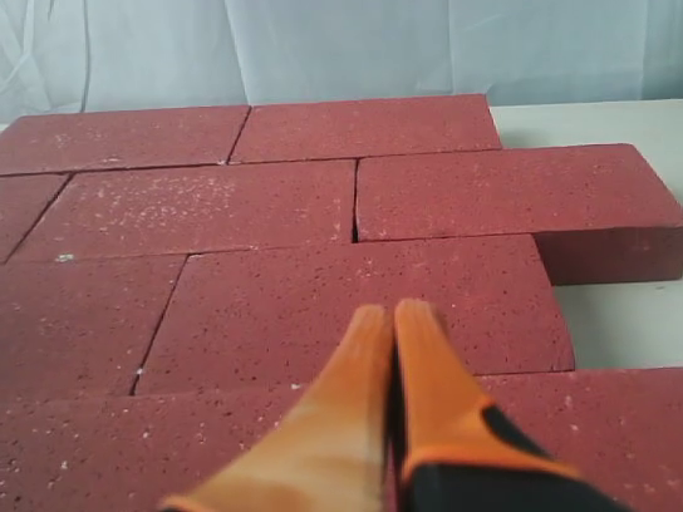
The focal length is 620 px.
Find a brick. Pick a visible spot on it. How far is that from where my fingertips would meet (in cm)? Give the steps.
Where the fingertips would meet: at (397, 348), depth ≈ 12.0 cm
Brick: at (607, 222), depth ≈ 43.5 cm
Forward = object depth − fingertip depth = 43.5 − 12.0 = 31.5 cm
Right of the fingertips ≈ 14.6 cm
Down from the fingertips ≈ -0.5 cm
Total distance = √(forward² + right² + down²) = √(31.5² + 14.6² + (-0.5)²) = 34.7 cm
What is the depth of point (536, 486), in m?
0.06
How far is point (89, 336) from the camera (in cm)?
36.6
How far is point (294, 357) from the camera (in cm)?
34.5
